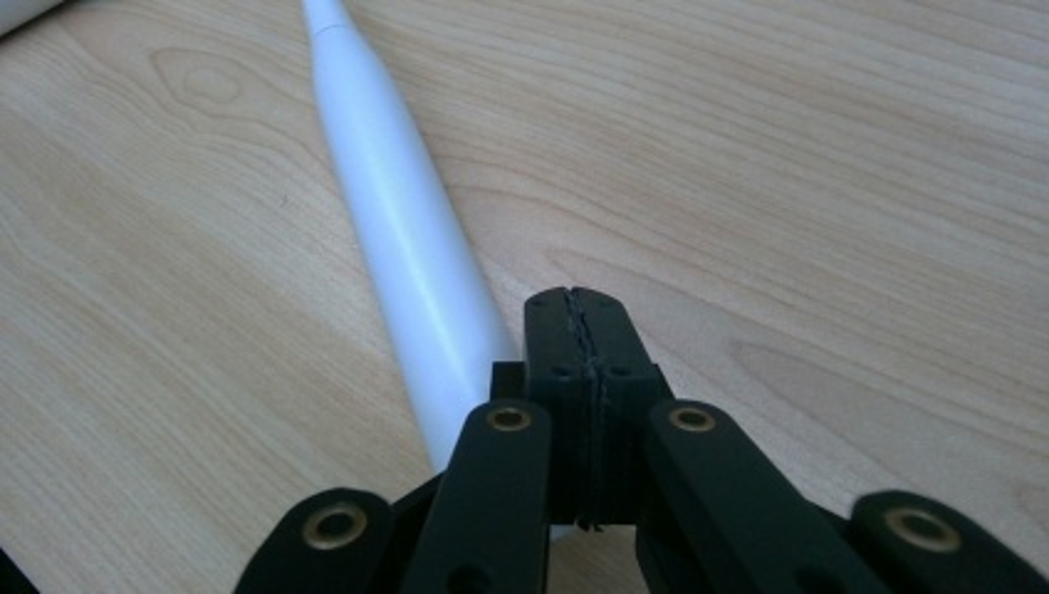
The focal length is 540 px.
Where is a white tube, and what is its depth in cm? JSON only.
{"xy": [446, 327], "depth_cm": 12.0}
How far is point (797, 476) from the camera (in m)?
0.112
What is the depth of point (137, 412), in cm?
13.9
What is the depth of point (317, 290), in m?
0.145
